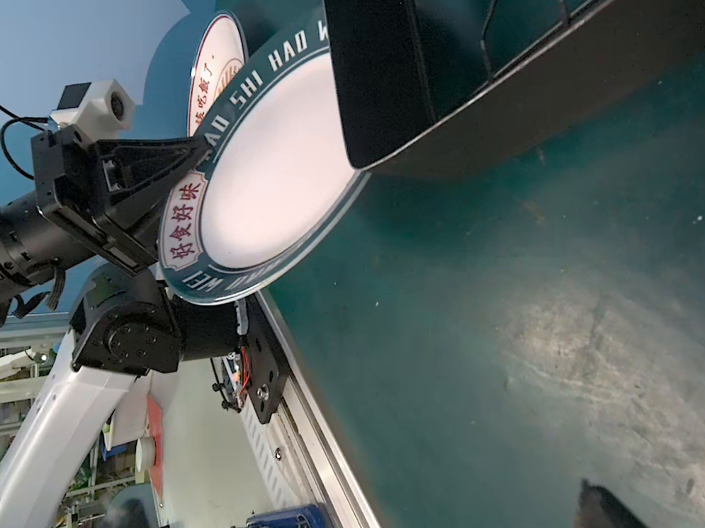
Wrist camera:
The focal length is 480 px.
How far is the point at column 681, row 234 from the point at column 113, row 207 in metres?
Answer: 0.299 meters
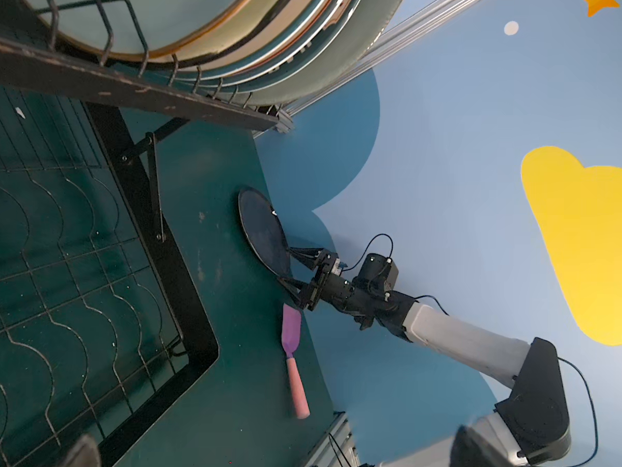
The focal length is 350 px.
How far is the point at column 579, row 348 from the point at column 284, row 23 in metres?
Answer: 0.791 meters
